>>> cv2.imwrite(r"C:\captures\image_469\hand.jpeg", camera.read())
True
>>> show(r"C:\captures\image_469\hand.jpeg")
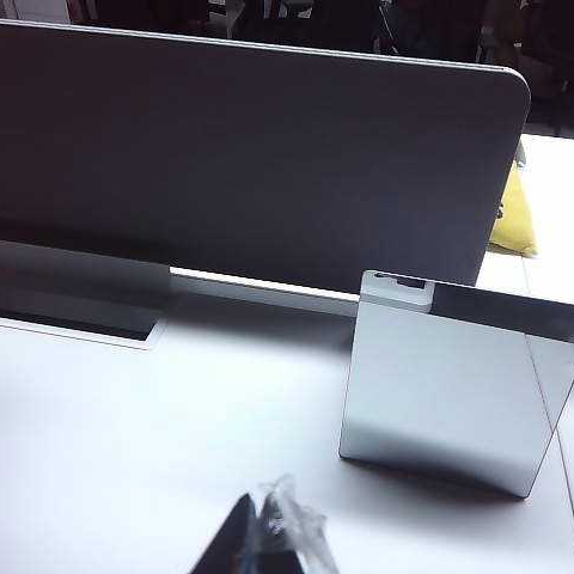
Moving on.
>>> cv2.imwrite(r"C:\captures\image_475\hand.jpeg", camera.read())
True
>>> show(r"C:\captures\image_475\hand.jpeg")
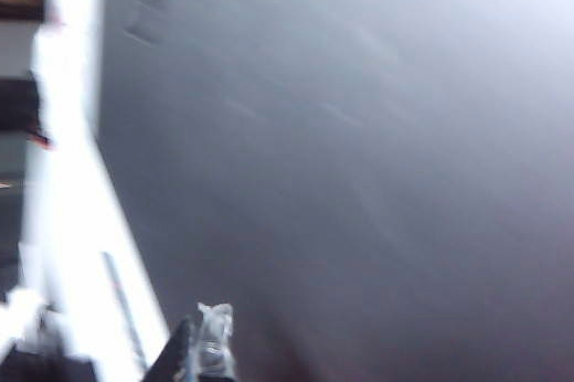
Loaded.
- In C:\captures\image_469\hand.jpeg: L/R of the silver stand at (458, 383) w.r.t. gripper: Right
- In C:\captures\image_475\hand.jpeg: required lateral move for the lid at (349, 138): Right
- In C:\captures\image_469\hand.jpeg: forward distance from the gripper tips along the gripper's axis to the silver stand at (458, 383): 32.6 cm
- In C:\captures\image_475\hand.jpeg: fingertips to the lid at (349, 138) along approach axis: 4.5 cm
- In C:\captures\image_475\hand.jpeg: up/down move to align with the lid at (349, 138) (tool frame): 1.2 cm up
